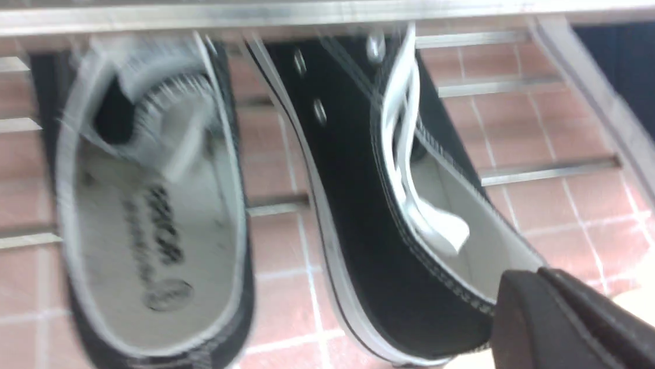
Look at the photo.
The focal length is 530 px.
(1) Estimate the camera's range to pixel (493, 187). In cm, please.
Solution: 36.0 centimeters
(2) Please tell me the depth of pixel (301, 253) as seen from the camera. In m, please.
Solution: 0.316 meters
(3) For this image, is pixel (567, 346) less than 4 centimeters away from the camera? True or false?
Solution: false
